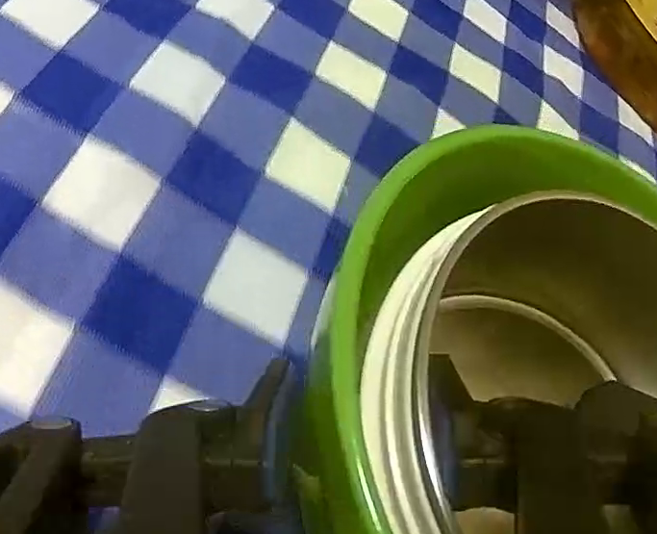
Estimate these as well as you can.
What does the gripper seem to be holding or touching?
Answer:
Its fingers are on either side of the walls of the green container and the metal one nested in it, and seem to be gripping them.
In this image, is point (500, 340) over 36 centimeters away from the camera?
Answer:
no
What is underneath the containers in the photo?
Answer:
A checkered tablecloth
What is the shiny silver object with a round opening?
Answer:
It is a metal container, like a steel cup or bowl.
